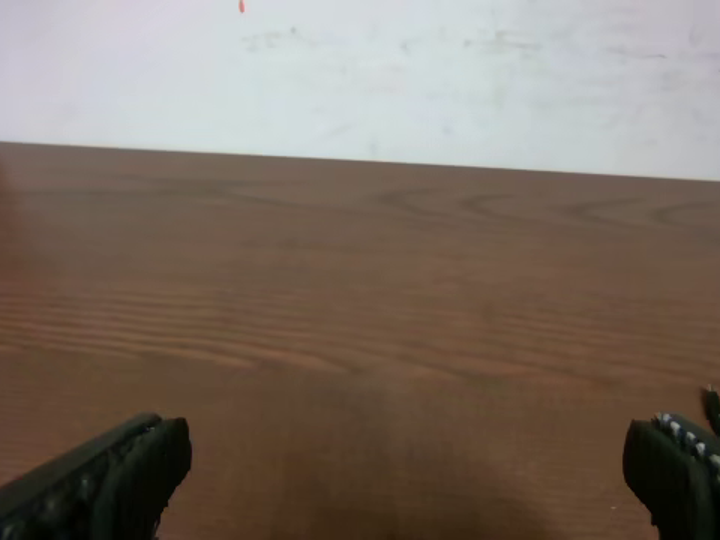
[request] I wonder if pixel (468, 486) is further away from the camera than pixel (255, 135). Write 1 for yes and 0 for no.
[reply] 0
[request] So how far away from us is pixel (48, 59) in this picture? Give it in cm. A rough figure will do. Number only.
[reply] 57
[request] Estimate depth: pixel (302, 371). Give it in cm. A rough figure will do. Number only.
[reply] 32
[request] How far does the camera sit from pixel (591, 200)? Give it in cm. A rough figure will do. Number only.
[reply] 50
